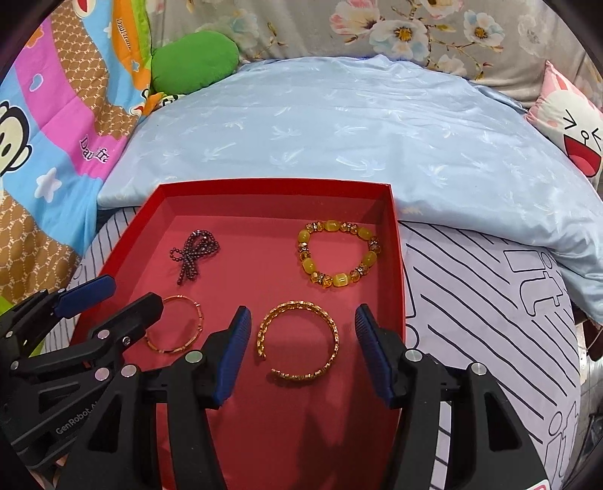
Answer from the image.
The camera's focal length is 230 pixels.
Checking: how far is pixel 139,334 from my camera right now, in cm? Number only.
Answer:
9.6
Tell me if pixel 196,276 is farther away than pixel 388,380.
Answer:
Yep.
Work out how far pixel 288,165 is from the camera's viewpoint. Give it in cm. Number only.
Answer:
23.3
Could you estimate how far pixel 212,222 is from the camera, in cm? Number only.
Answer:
23.6
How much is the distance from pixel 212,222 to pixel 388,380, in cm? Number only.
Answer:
22.4
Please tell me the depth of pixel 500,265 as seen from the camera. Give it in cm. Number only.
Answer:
17.1
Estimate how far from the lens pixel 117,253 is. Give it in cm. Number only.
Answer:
17.1
